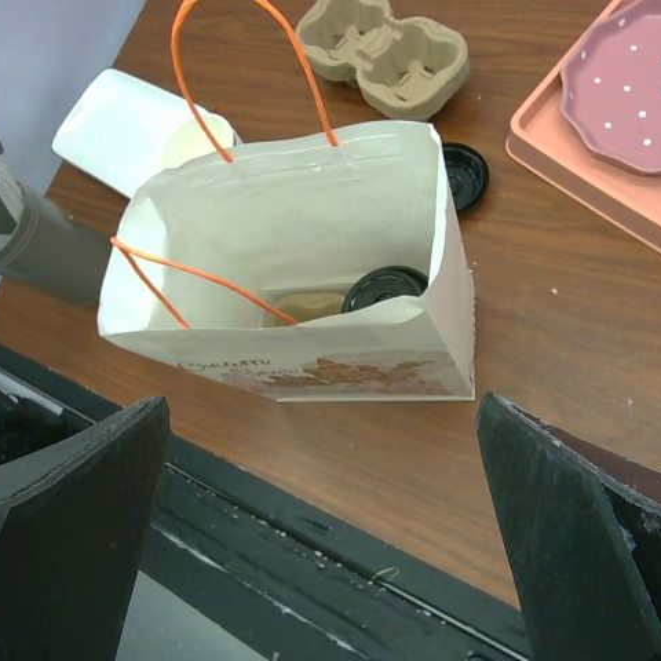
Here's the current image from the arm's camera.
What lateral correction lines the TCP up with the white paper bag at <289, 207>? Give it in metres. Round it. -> left 0.03 m
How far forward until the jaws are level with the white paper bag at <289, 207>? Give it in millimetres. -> 255 mm
